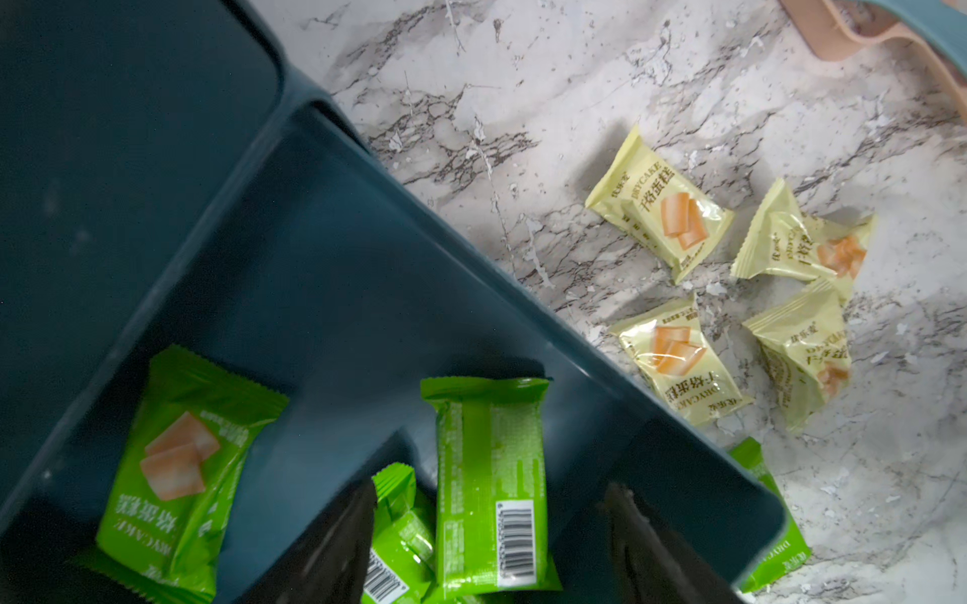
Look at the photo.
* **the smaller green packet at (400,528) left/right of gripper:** Left.
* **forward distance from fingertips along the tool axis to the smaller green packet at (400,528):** 2.8 centimetres.
